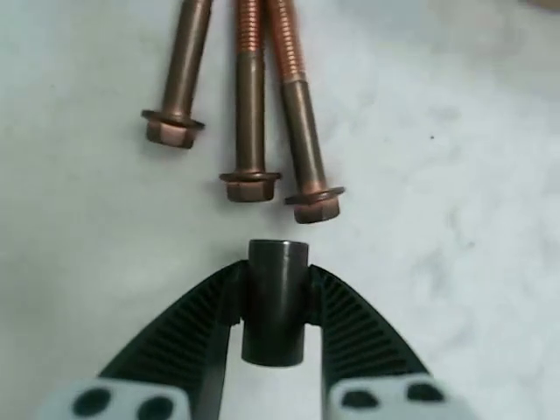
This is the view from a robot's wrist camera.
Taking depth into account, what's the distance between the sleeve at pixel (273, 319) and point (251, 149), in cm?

Roughly 5.6 cm

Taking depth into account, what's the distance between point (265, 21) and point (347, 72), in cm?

Roughly 3.3 cm

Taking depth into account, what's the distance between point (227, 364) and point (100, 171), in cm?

Roughly 8.9 cm

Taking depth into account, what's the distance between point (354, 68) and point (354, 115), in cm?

Roughly 1.6 cm

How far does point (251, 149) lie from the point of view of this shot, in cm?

Roughly 13.3 cm

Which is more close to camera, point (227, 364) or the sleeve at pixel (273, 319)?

The sleeve at pixel (273, 319)

